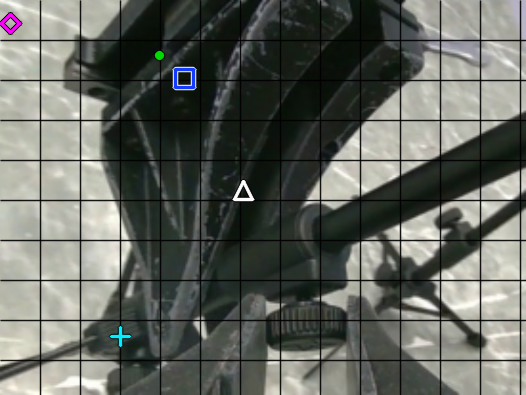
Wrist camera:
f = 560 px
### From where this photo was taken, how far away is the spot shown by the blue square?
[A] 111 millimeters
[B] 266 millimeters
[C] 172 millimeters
[C] 172 millimeters

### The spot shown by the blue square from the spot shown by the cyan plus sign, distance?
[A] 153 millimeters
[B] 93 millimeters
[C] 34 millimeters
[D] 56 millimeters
[B] 93 millimeters

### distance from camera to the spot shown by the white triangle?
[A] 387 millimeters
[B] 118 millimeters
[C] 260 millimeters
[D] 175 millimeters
[D] 175 millimeters

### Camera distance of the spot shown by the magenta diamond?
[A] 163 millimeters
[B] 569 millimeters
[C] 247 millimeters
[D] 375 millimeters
[B] 569 millimeters

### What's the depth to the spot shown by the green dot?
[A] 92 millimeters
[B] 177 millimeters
[B] 177 millimeters

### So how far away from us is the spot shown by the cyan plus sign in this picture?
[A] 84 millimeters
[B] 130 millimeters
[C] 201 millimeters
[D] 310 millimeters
[C] 201 millimeters

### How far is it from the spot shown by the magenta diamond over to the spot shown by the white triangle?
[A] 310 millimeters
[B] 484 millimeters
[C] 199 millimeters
[B] 484 millimeters

